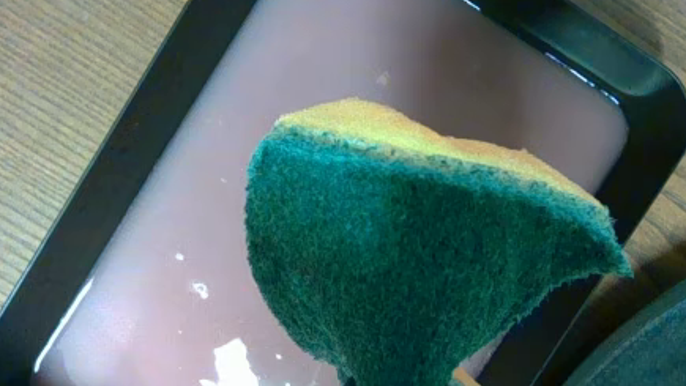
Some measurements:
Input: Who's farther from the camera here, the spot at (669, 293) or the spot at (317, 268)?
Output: the spot at (669, 293)
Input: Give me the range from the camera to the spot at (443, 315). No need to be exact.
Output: 7cm
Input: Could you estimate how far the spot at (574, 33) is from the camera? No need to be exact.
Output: 20cm
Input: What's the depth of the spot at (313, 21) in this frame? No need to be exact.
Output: 23cm
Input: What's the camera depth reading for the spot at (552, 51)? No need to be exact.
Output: 22cm
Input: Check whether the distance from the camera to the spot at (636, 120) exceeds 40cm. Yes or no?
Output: no
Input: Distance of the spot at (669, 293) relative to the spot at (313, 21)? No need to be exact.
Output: 20cm
